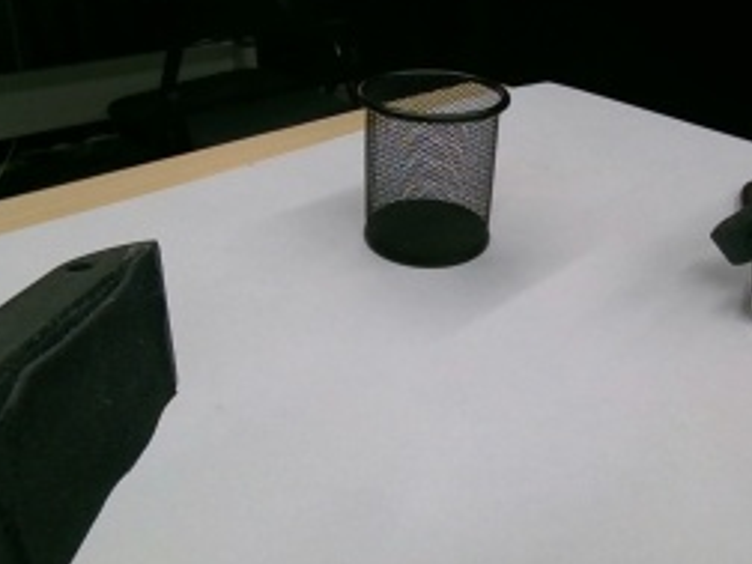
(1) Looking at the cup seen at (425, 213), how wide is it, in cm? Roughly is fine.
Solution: About 8 cm.
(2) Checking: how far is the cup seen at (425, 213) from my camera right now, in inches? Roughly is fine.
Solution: About 15 in.
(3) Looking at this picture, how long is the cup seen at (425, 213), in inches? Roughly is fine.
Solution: About 5 in.
